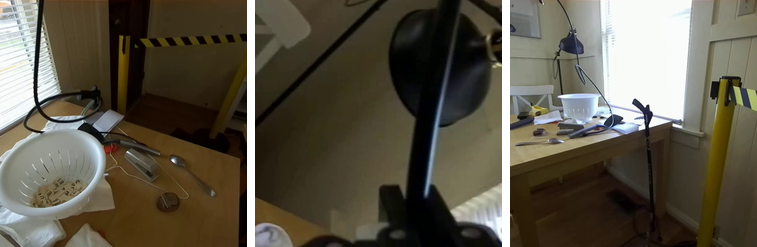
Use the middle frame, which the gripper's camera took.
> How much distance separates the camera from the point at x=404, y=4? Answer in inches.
59.4
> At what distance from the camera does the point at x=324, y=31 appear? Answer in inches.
62.0
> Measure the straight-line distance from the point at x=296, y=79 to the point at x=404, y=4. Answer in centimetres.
46.8
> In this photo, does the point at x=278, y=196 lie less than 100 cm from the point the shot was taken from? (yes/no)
no
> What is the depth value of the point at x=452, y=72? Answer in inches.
29.6
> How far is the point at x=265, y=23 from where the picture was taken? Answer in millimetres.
1373
